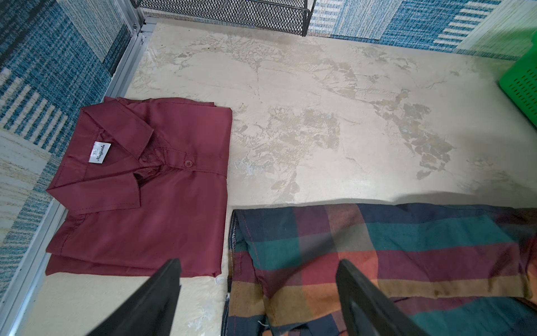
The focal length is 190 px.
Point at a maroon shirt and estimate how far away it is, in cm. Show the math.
Location: (144, 202)
Edges: (50, 184), (226, 188)
Apparent span = sqrt((226 - 50)^2 + (188 - 184)^2) = 176 px
Physical span ≈ 24.5 cm
Depth = focal length * physical span / apparent span = 190 * 24.5 / 176 = 26.4 cm
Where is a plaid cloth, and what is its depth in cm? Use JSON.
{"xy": [450, 258], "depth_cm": 26.3}
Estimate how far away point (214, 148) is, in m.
0.303
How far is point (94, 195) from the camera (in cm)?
26.5
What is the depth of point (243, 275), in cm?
25.1
